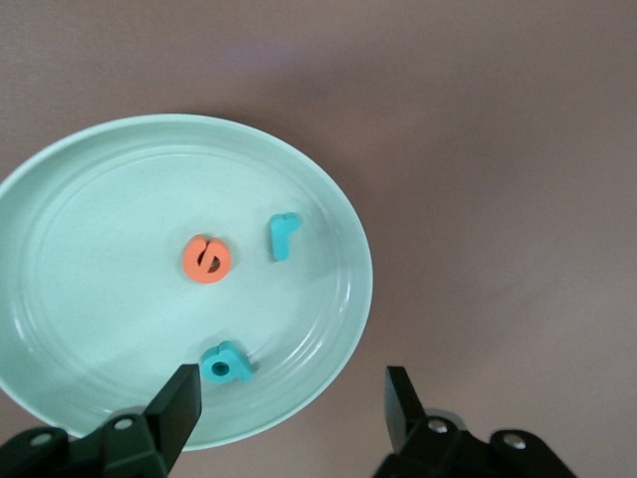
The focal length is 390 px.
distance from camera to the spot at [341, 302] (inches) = 9.2
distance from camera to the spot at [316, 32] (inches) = 7.4
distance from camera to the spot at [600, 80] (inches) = 9.4
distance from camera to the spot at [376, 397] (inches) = 11.7
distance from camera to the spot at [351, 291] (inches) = 9.0
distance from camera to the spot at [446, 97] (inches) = 8.6
